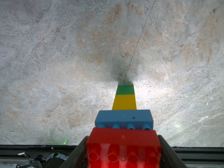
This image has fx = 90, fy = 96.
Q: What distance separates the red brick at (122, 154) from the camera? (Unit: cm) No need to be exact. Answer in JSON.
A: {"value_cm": 8}
